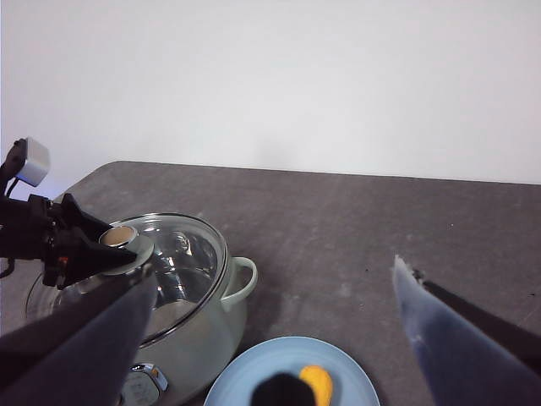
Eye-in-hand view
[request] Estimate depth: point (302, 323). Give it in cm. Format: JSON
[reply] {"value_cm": 53.3}
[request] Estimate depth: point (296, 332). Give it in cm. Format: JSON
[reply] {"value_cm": 52.3}
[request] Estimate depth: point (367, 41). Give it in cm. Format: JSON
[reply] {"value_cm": 66.8}
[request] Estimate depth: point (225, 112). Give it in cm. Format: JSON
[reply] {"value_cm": 85.7}
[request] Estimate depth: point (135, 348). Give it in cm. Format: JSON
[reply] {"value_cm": 11.4}
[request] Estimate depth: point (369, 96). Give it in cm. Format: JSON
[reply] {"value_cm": 72.1}
